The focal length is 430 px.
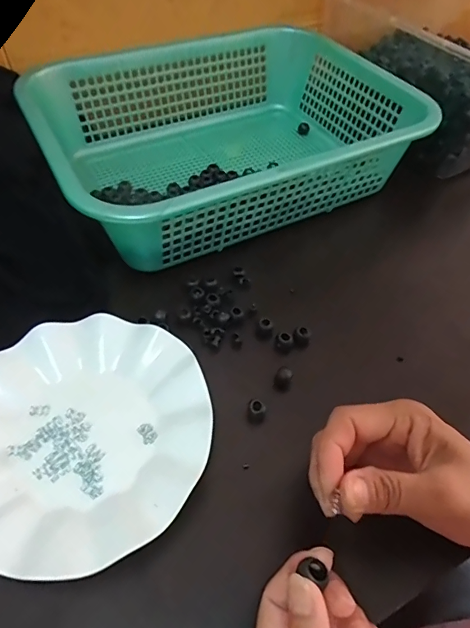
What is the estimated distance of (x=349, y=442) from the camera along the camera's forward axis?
9.30 inches

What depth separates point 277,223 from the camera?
0.444 metres

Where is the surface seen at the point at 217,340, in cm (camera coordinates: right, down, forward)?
(-1.5, 2.3, 37.0)

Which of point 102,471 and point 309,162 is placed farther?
point 309,162

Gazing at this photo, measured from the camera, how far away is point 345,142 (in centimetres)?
55.2

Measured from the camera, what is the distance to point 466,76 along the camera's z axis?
0.470 meters

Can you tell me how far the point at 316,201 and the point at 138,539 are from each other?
0.351 meters

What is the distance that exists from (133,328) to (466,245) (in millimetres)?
369

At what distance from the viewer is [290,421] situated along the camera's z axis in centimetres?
34.8

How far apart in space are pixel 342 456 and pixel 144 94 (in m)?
0.494

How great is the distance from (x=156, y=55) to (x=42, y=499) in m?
0.492

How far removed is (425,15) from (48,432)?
0.936 metres

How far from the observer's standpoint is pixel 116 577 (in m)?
0.264

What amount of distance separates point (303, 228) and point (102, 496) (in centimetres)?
34.0

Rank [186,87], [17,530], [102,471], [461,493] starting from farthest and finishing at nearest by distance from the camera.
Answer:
[186,87]
[102,471]
[17,530]
[461,493]

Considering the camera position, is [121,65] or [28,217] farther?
[121,65]

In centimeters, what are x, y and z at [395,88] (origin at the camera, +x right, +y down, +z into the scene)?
(17.9, -25.0, 47.3)

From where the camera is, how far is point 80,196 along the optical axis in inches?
13.08

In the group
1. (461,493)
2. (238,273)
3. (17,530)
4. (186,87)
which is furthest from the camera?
(186,87)

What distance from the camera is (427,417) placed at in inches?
9.60

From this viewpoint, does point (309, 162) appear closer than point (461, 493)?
No

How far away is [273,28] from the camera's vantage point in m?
0.553

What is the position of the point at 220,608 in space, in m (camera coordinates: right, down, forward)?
(-0.009, 0.180, 0.262)
